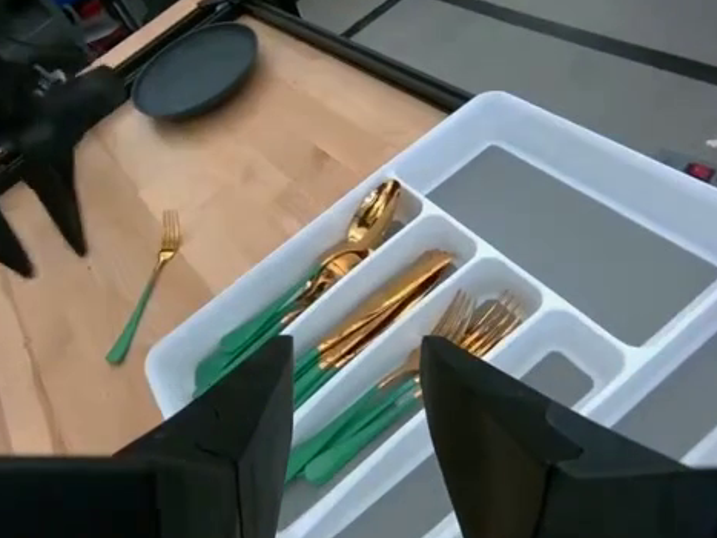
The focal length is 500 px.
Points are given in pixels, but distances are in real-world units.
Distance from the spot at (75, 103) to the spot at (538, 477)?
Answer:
28.3 centimeters
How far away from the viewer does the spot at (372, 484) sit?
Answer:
32.0 centimeters
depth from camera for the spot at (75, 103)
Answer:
25.4 centimeters
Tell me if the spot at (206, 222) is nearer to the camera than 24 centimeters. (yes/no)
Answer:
no
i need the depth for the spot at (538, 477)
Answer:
6.5 centimeters
